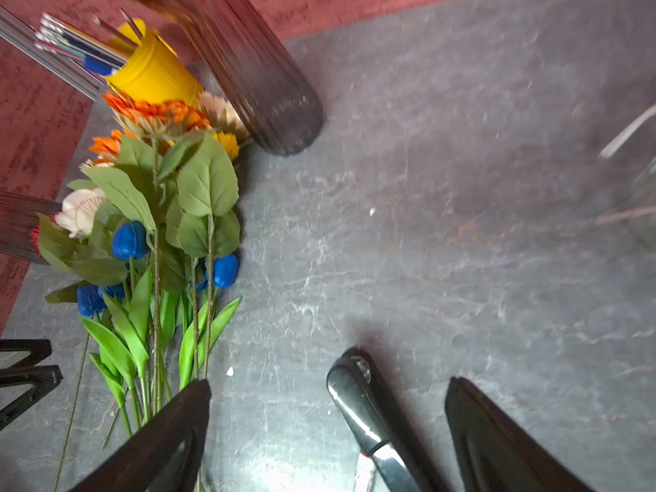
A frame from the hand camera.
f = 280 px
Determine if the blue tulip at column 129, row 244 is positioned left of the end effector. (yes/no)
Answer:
Yes
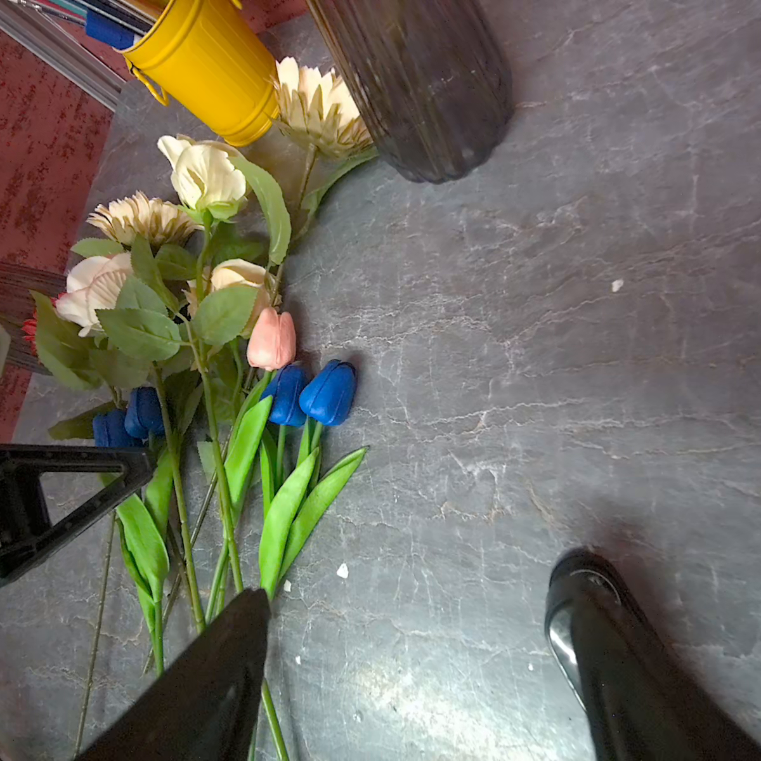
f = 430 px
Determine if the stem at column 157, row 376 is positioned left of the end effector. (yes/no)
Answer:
Yes
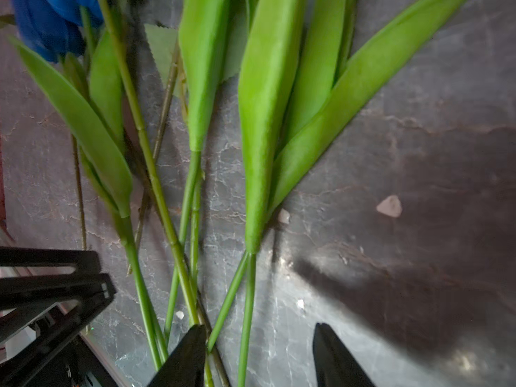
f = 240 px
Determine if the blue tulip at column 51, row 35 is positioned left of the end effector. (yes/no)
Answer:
Yes
